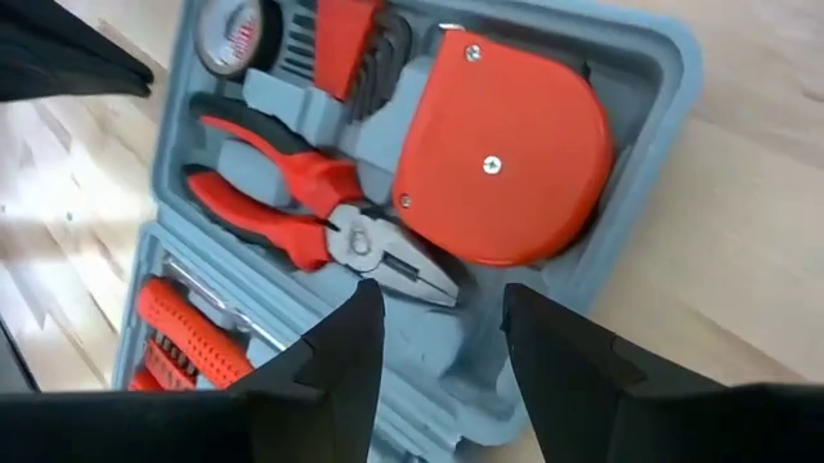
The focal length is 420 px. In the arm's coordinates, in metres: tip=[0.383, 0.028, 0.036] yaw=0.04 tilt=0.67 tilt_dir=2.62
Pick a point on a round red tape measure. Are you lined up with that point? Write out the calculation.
Round red tape measure: at (505, 144)
Going straight down, the gripper lands at: (489, 291)
Error right in the picture ≈ 0.012 m
Error up in the picture ≈ 0.042 m
Picture right, in the arm's axes = (cos(yaw), sin(yaw)) = (cos(0.04), sin(0.04)) = (0.999, 0.040)
Picture up, in the arm's axes = (-sin(yaw), cos(yaw)) = (-0.040, 0.999)
Move = error right · picture right + error up · picture up = 0.012 · (0.999, 0.040) + 0.042 · (-0.040, 0.999) = (0.010, 0.042) m
Target = tip + move = (0.383, 0.028) + (0.010, 0.042) = (0.393, 0.070) m
Distance to move = √(0.010² + 0.042²) = 0.043 m
Lined up (within 0.02 m)? 0.043 ≥ 0.02, so no
